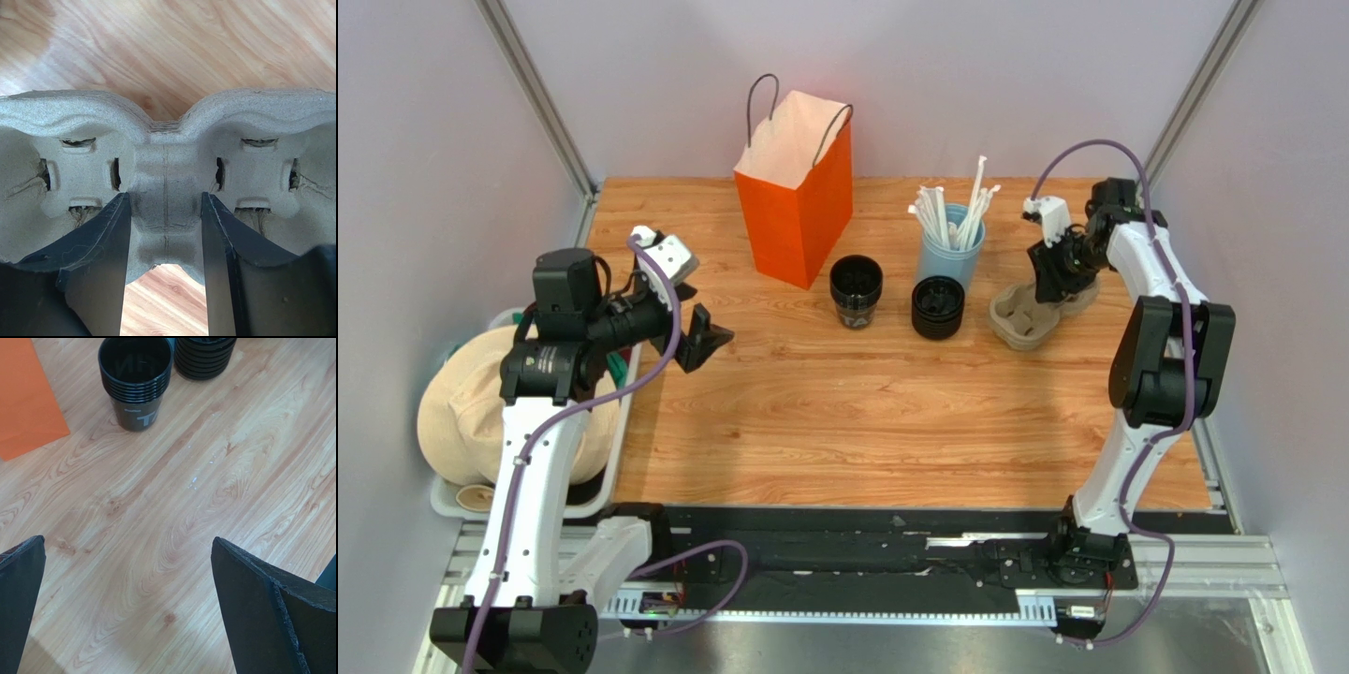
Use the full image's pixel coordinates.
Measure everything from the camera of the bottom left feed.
1. how far is the surface at <204, 559> from the surface at <8, 406> in real life
(Unit: centimeters)
32.1 centimeters
2. Tell me which of the surface at <8, 406> and the surface at <282, 437> is more distant from the lens.
the surface at <282, 437>
3. I'd like the distance from the camera to the surface at <271, 632>. (Unit: centimeters)
9.1 centimeters
4. The surface at <89, 551> — depth? (Unit: centimeters)
41.2 centimeters
5. Please report the distance between the lens and the surface at <144, 475>. (Unit: centimeters)
45.2 centimeters
6. How far away does the surface at <50, 422> sit from the point where this was shot? (Unit: centimeters)
41.4 centimeters
7. How far does the camera sit from the surface at <204, 559>? (Unit: centimeters)
42.3 centimeters
8. what's the real distance the surface at <50, 422> to the surface at <89, 551>
(Unit: centimeters)
19.1 centimeters
